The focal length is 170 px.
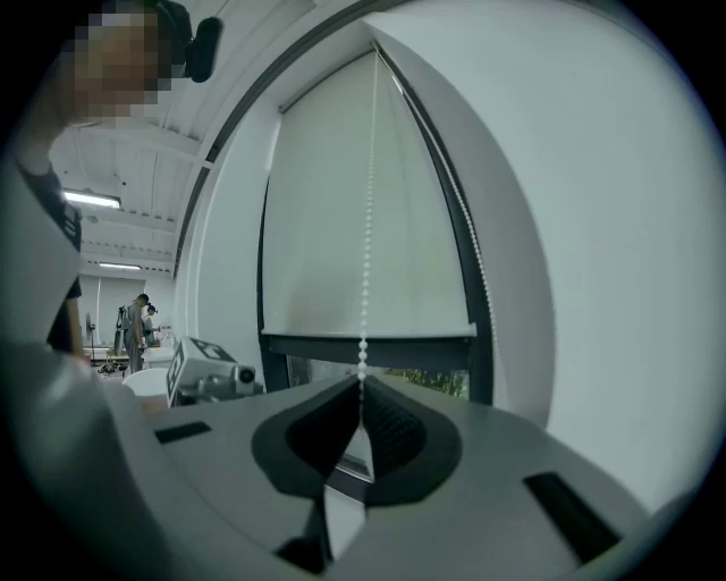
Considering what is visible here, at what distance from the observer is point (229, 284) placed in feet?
1.83

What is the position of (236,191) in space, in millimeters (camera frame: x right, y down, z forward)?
(-568, -448, 587)

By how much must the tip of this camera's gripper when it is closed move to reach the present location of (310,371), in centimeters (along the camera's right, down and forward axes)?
(-27.5, 35.9, 71.1)

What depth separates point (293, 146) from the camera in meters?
0.61

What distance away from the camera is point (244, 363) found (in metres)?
0.56

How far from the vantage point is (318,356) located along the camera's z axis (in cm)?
52.6

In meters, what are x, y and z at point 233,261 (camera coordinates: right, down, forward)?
(-0.524, -0.122, 0.577)

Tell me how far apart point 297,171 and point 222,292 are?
1.794 feet

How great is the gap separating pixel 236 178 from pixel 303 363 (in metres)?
0.94

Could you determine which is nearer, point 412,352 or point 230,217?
point 412,352

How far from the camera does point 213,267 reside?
509 mm

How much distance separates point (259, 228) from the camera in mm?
687

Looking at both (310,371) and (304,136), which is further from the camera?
(310,371)

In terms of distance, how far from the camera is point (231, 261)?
57.4 cm

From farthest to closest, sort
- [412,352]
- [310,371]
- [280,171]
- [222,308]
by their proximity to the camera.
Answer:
1. [310,371]
2. [280,171]
3. [222,308]
4. [412,352]

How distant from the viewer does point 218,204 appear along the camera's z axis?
1.709 ft

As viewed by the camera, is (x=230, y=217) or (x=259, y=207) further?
(x=259, y=207)

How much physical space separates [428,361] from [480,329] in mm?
140

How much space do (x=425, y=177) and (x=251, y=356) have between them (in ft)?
2.73

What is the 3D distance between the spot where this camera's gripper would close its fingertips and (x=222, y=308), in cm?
66.8

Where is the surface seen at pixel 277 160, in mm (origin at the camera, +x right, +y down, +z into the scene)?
(-435, -655, 672)

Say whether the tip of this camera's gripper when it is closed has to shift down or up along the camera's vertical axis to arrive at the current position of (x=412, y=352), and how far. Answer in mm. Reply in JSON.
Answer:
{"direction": "down", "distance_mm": 85}

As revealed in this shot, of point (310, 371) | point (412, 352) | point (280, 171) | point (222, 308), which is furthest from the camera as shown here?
point (310, 371)

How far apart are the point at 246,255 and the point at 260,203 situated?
280 millimetres

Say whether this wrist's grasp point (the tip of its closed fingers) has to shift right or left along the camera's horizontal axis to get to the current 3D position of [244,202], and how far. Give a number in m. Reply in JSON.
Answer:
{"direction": "left", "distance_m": 0.533}

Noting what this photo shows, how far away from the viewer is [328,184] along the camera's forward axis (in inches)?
18.84

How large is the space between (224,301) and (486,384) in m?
0.81
